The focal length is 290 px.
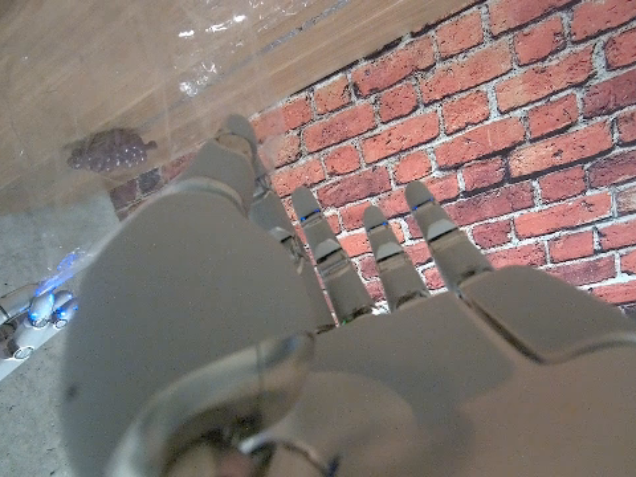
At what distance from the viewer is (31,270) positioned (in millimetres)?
790

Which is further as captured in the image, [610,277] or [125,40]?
[610,277]

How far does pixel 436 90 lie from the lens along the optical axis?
65.1cm

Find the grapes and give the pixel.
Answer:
(110,151)

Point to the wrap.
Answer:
(221, 73)

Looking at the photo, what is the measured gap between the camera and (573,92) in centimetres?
59.6

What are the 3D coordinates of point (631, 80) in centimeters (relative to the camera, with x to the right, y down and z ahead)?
(60.6, -28.1, 57.0)

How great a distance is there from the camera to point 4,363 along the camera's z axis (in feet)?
0.93

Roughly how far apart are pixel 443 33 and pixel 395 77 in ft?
0.38

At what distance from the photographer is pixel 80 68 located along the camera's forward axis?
334 millimetres

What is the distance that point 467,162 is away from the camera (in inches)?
26.45

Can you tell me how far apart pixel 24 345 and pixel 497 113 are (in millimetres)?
832

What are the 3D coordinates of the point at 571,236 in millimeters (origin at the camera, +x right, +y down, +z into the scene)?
(577, -4, 663)

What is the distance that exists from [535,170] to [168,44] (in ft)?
2.36

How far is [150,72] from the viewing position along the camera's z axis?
39.6 cm

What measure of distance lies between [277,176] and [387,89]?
0.33 metres

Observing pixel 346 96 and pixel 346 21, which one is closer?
pixel 346 21

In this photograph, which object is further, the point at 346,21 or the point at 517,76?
the point at 517,76

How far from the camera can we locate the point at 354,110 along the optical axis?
70.0 cm
